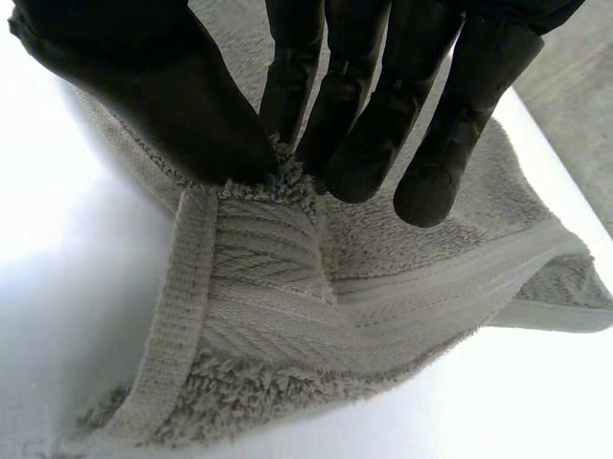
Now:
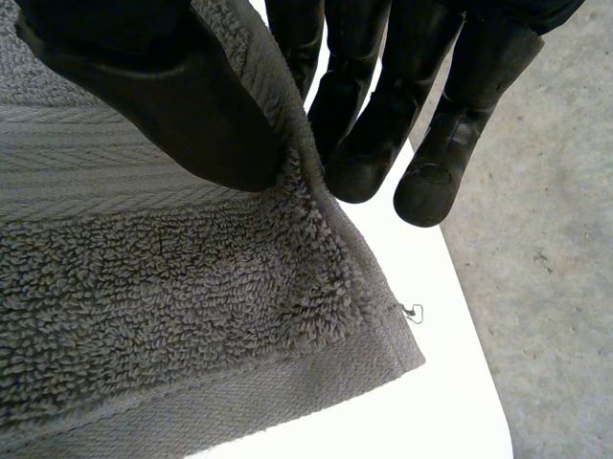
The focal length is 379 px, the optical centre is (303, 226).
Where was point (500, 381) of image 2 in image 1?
out of view
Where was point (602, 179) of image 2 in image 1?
out of view
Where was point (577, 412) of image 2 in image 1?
out of view
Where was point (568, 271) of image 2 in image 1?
out of view
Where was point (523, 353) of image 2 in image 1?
out of view
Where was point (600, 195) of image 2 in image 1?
out of view
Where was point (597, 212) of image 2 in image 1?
out of view
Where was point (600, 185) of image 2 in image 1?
out of view
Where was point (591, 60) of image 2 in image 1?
out of view
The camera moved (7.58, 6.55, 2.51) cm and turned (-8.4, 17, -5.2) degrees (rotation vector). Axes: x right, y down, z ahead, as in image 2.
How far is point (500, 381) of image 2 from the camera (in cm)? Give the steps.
In image 1: out of view, so can't triangulate
Depth ≈ 51.1 cm
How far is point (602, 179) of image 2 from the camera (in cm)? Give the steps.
In image 1: out of view, so can't triangulate
Depth ≈ 42.9 cm
